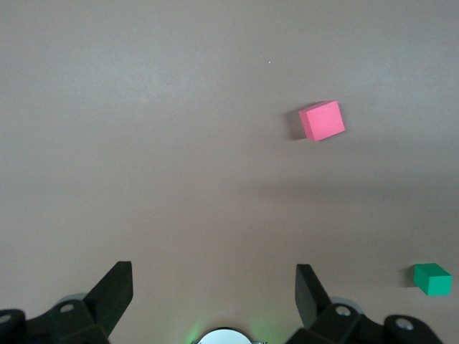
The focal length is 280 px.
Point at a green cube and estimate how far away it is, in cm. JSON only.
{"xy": [434, 281], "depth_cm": 60.8}
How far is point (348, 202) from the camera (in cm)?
61.5
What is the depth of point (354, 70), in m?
0.548
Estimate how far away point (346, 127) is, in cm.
57.6
